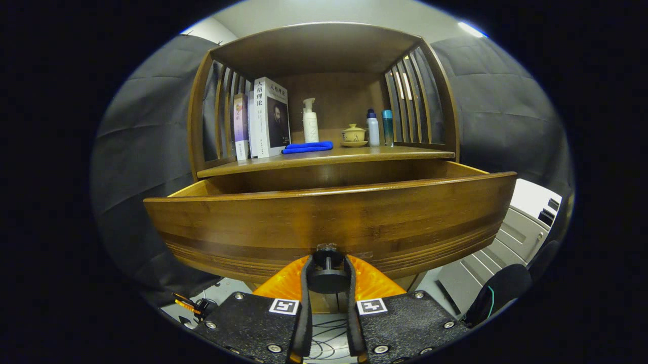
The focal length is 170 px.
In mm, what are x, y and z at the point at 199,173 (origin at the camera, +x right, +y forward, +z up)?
(-262, 262, 35)

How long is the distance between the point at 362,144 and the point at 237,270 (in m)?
0.464

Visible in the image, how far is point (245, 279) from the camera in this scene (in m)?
0.159

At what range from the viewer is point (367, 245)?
0.143 m

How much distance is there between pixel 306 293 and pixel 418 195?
0.123m

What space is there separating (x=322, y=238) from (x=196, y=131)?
340mm

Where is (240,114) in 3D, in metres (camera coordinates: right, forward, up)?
(-0.247, 0.378, 0.243)

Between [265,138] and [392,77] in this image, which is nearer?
[265,138]

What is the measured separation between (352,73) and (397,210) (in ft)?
2.136

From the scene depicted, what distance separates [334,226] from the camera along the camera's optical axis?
0.137 metres

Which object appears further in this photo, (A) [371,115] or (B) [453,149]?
(A) [371,115]

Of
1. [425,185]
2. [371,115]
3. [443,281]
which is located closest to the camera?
[425,185]

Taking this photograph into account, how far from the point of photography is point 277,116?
1.395ft

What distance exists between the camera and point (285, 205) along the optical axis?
5.14 inches

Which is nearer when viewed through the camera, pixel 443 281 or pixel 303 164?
pixel 303 164

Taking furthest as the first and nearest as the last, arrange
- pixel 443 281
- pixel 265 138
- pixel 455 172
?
pixel 443 281, pixel 265 138, pixel 455 172

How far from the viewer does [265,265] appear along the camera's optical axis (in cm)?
15.1

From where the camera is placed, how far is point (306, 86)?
0.509 m

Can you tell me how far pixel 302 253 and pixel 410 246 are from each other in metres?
0.109

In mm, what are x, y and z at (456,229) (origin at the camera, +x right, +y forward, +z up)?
(150, 143, -54)

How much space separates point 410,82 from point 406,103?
3.49 inches

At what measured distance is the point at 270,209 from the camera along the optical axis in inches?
5.18

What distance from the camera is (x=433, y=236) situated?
0.472ft
